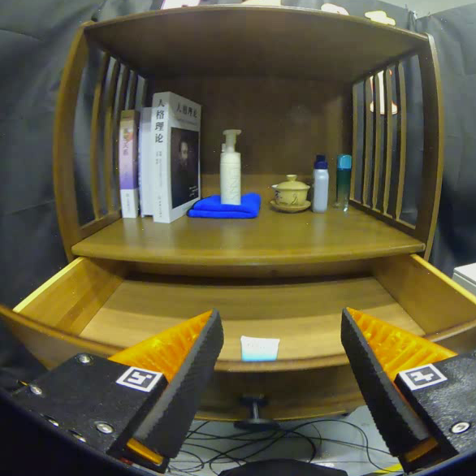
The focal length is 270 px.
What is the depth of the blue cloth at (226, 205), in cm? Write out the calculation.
Physical size ≈ 13.0 cm
Edge pixels: (193, 205), (260, 205)
Size in pixels = 260 - 193 = 67 px
Depth = focal length * physical size / size in pixels = 270 * 13.0 / 67 = 52.4 cm
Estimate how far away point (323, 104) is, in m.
0.635
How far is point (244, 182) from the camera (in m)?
0.637
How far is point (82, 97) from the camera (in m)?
0.685
